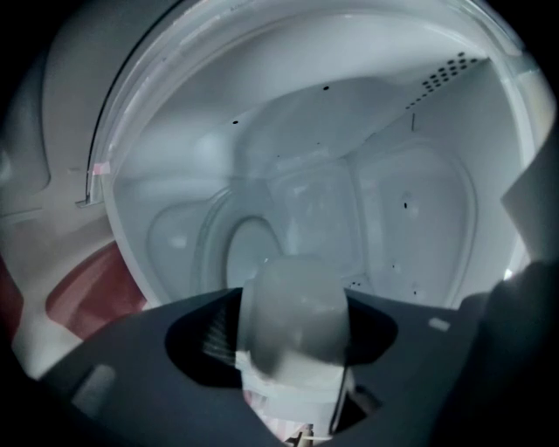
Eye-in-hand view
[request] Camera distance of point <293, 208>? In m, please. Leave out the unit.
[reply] 0.281
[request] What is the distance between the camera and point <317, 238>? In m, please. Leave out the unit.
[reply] 0.293
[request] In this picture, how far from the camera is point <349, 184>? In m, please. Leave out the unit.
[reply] 0.243
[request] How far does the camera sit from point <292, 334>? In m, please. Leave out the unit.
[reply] 0.055
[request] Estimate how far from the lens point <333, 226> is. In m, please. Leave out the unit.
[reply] 0.278
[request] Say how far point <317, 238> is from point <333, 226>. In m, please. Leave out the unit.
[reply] 0.045
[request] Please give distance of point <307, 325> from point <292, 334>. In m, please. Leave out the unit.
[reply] 0.009
